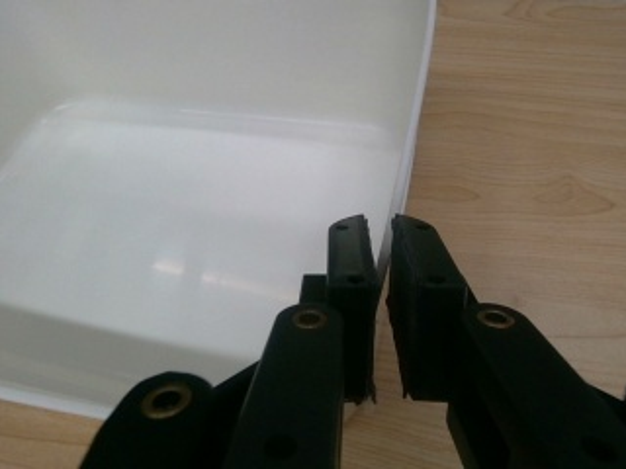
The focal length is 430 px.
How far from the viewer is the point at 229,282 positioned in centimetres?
22.0

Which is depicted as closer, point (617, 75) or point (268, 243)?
point (268, 243)

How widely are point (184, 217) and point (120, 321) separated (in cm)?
6.5

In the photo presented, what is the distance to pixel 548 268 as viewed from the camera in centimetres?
19.6

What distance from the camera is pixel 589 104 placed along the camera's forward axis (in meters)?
0.245

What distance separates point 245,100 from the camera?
0.271 m

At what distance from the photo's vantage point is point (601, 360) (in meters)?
0.172

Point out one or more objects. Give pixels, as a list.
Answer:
- tub (411, 126)

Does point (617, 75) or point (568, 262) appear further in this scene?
point (617, 75)

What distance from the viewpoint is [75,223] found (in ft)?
0.838

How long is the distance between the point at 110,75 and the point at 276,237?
0.545 ft

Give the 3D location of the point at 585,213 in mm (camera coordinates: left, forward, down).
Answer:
(-139, 208, -10)

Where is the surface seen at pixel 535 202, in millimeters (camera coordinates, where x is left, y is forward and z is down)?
(-116, 216, -17)

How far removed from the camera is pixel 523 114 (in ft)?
0.816

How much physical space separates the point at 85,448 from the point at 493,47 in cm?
32.8

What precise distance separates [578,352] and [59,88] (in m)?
0.347

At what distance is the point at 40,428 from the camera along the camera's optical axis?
196 mm

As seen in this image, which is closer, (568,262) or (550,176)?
(568,262)
